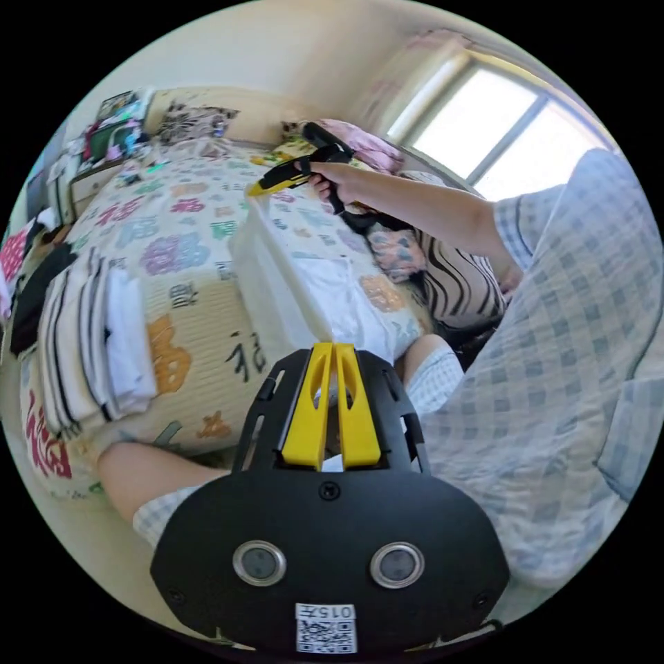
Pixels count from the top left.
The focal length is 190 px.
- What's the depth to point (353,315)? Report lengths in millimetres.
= 526
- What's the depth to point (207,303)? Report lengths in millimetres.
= 366
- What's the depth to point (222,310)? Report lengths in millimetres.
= 377
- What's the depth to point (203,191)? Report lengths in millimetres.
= 555
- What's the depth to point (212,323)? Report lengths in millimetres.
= 353
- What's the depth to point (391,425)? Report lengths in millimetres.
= 70
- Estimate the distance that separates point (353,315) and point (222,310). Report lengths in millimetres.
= 329
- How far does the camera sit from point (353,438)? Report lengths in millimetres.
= 66
